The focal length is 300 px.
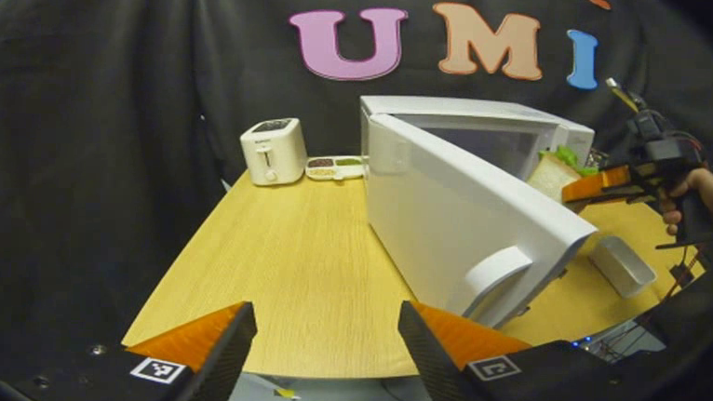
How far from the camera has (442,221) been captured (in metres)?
0.256

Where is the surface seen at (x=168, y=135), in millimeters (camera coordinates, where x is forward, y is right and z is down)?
(646, -488, -197)

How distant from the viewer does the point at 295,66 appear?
0.734 m

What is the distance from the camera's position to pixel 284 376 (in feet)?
0.804

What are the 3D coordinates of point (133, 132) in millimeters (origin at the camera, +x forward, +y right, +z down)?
(522, -503, -180)

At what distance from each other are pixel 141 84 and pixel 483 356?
0.781 metres

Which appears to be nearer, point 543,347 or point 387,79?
point 543,347

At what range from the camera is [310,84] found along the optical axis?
0.768 m

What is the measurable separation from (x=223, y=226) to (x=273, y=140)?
0.779 feet

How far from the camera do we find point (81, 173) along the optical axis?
15.40 inches

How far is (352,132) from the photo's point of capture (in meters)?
0.855

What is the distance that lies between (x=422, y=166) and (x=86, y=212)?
2.029ft

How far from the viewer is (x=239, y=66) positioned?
2.358ft

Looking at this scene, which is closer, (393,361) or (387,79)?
(393,361)

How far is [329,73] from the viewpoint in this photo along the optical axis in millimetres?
748

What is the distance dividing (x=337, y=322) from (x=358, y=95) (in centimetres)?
67.8

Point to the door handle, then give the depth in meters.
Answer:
(496, 270), 0.152 meters

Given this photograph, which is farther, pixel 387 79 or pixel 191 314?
pixel 387 79
